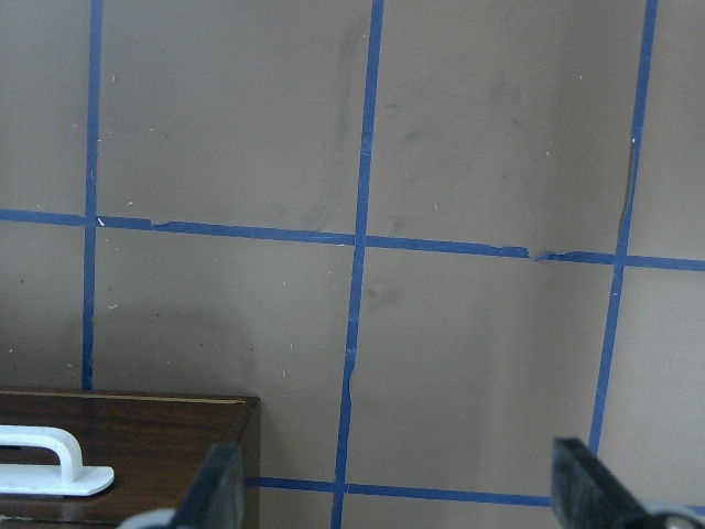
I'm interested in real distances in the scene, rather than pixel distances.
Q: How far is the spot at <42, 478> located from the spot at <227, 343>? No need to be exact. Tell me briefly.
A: roughly 0.17m
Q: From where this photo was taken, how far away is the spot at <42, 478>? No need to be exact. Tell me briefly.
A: 0.35m or so.
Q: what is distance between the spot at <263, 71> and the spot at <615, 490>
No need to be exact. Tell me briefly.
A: Approximately 0.42m.
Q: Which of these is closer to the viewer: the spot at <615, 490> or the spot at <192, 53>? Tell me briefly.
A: The spot at <615, 490>.
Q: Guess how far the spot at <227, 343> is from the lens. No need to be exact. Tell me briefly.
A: 0.47m from the camera.
